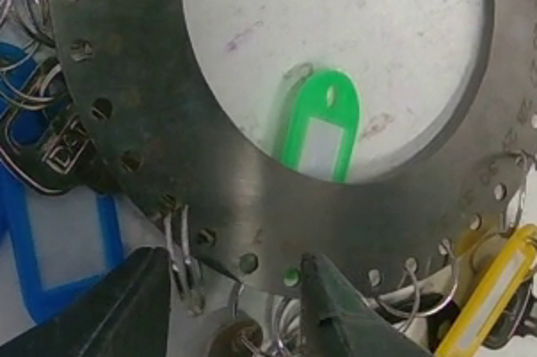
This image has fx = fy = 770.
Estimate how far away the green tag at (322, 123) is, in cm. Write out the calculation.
Physical size ≈ 2.4 cm
Opposite edges: (311, 176), (334, 72)
Apparent size = √((334 - 311)² + (176 - 72)²) = 107 px
Depth = focal length · physical size / apparent size = 770 · 2.4 / 107 = 17.3 cm
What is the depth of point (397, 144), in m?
0.192
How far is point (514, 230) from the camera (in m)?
0.203
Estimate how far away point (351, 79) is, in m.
0.184
